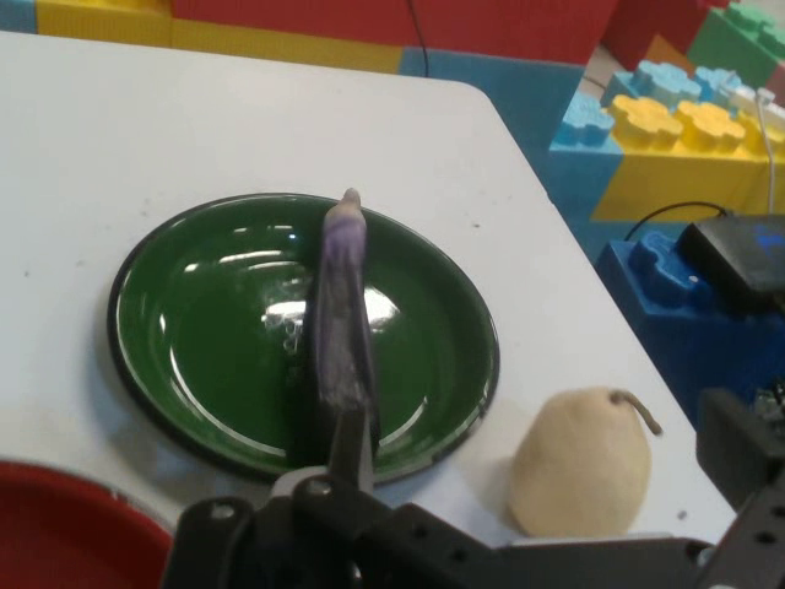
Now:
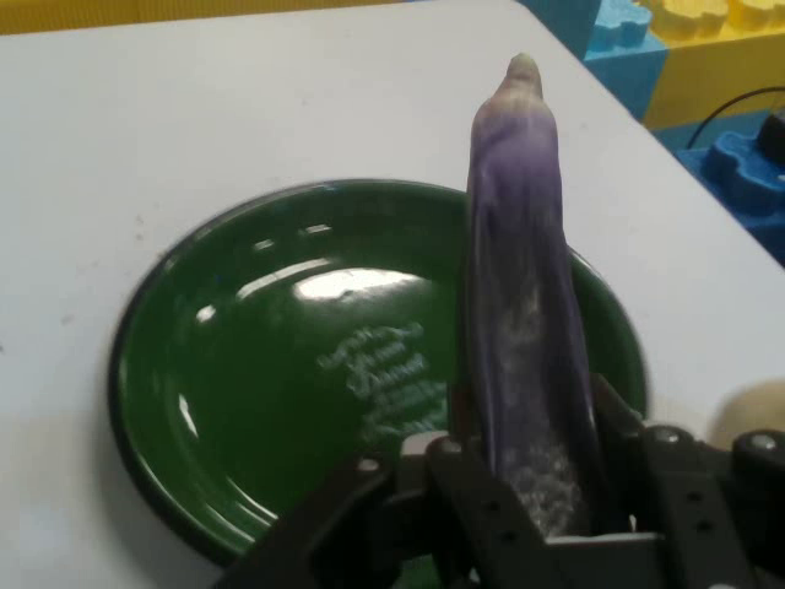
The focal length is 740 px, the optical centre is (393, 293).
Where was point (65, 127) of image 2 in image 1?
[100, 117]
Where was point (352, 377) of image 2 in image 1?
[287, 339]
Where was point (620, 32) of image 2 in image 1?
[584, 132]
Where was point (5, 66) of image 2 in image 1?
[59, 61]
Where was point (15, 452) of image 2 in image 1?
[26, 341]
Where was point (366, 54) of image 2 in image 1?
[351, 107]
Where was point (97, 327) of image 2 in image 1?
[101, 268]
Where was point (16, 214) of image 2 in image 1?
[52, 175]
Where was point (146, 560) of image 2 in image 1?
[111, 429]
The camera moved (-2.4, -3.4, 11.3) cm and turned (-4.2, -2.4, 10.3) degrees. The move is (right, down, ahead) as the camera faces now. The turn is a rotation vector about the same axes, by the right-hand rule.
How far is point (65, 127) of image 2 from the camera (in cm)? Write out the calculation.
Same point in image 1: (100, 117)
Lens distortion: small
With the camera's turn undone = (100, 117) rotated by (4.2, 2.4, -10.3) degrees = (99, 115)
Shift in x = 99 - 65 = 34 px
Pixels from centre = 99 - 393 = -294 px
Depth = (focal length * move right - pixels from centre * move ahead) / shift = (740 * (-2.4) - (-294) * 11.3) / 34 = (-1776 - (-3322.2)) / 34 = 1546.2 / 34 = 45.5 cm
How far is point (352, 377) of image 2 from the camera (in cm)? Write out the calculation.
Same point in image 1: (287, 339)
Lens distortion: small
With the camera's turn undone = (287, 339) rotated by (4.2, 2.4, -10.3) degrees = (324, 300)
Shift in y = 300 - 377 = -77 px
Pixels from centre = 300 - 293 = 7 px
Depth = (focal length * move down - pixels from centre * move ahead) / shift = (740 * (-3.4) - 7 * 11.3) / (-77) = (-2516 - 79.1) / (-77) = -2595.1 / (-77) = 33.7 cm
